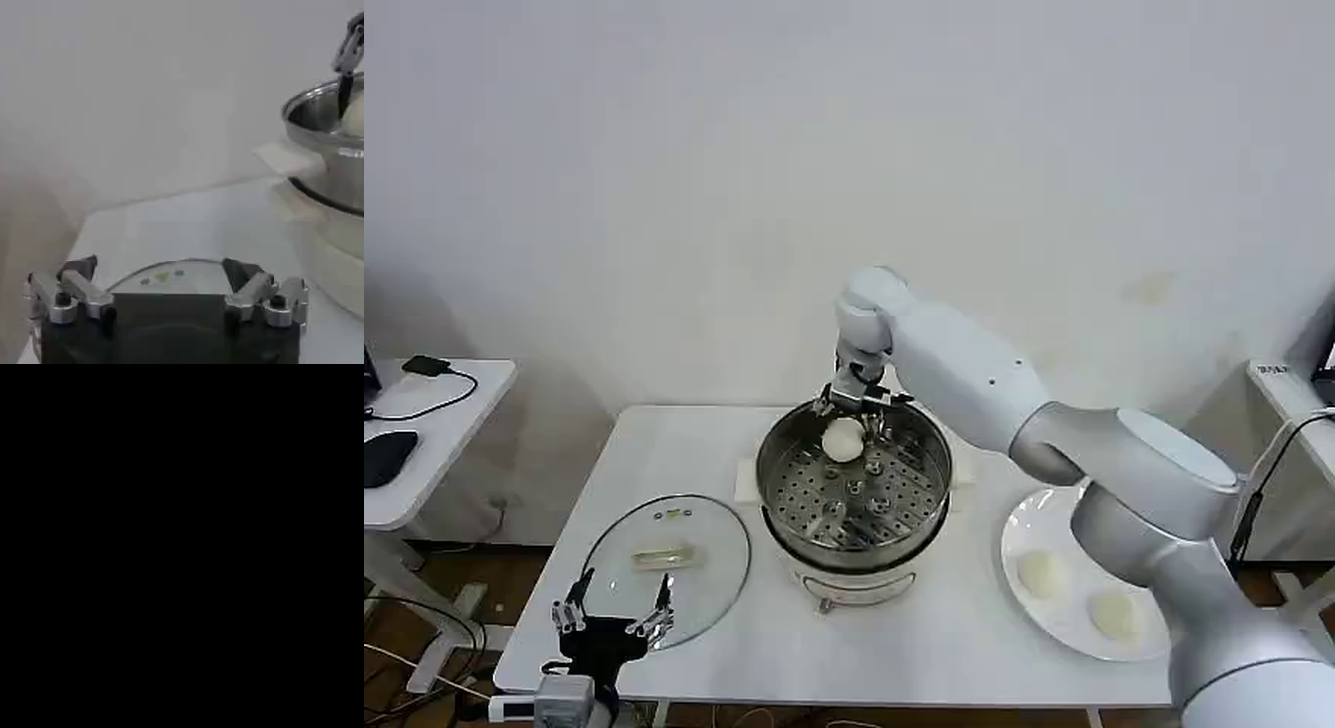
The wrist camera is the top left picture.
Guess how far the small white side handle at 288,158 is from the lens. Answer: 340 mm.
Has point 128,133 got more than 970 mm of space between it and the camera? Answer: No.
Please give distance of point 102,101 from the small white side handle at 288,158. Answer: 467 mm.
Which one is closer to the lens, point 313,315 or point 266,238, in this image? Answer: Point 313,315.
